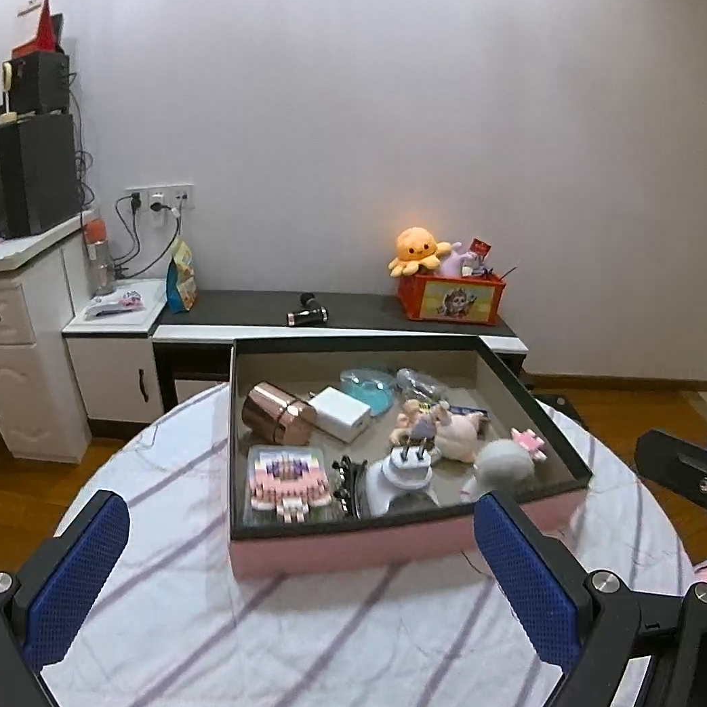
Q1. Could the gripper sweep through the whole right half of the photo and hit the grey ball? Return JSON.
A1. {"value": "yes"}

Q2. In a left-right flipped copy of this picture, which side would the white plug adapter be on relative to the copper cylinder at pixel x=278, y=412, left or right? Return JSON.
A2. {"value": "left"}

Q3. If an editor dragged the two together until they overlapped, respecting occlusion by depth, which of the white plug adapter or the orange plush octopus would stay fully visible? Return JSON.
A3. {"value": "the white plug adapter"}

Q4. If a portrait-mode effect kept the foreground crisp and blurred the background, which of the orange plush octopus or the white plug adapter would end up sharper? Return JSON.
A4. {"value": "the white plug adapter"}

